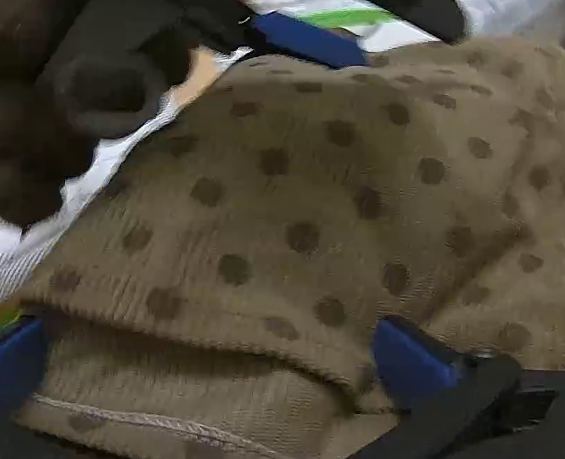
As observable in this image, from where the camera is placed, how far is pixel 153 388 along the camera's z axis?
121mm

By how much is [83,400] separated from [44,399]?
0.010 metres

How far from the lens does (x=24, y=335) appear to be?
0.106 metres

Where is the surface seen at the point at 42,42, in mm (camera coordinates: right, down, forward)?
(-68, -54, 131)

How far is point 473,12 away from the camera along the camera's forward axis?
485 millimetres

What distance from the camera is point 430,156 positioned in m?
0.168

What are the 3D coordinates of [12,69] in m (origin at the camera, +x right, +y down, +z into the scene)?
(-0.078, -0.047, 0.132)

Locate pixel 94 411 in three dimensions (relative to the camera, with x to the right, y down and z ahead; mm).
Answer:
(-44, 45, 115)

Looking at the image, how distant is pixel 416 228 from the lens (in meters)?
0.162

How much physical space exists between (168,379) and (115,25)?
103mm

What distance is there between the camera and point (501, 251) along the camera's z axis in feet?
0.539

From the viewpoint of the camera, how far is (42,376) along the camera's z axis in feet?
0.379

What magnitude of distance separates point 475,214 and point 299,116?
67 mm

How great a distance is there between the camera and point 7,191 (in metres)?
0.144

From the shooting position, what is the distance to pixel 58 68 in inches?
5.35
